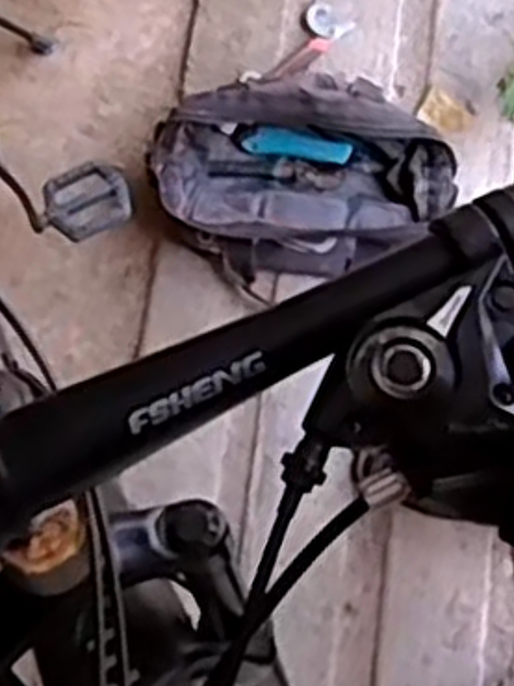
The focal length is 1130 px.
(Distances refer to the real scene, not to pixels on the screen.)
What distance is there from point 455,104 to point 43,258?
1.727 feet

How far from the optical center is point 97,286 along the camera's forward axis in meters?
1.34

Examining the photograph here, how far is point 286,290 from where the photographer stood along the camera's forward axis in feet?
4.32

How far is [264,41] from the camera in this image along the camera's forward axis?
137.3 centimetres

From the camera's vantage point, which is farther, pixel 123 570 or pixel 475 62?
pixel 475 62

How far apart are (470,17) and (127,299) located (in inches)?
20.92

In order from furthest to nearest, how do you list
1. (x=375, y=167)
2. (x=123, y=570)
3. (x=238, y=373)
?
(x=375, y=167) > (x=123, y=570) > (x=238, y=373)

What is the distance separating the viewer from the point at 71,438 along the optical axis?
1.130 feet

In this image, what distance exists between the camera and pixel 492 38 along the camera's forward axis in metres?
1.31

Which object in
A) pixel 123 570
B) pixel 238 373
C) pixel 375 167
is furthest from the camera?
pixel 375 167

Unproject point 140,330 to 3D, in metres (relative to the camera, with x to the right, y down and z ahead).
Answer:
(-0.136, -0.016, 1.323)

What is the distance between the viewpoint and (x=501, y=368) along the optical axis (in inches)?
13.50

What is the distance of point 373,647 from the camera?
1253 millimetres

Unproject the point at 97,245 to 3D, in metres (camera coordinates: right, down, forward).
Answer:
(-0.190, -0.116, 1.342)

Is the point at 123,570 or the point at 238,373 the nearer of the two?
the point at 238,373

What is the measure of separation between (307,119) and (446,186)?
17.3 cm

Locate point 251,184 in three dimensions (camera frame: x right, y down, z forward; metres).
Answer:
(-0.007, -0.184, 1.300)

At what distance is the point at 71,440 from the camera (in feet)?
1.13

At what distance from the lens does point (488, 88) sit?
4.273ft

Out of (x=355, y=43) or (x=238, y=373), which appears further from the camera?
(x=355, y=43)

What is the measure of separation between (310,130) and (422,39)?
18.5 cm

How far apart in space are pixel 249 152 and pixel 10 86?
12.90 inches

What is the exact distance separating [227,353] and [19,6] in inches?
46.71
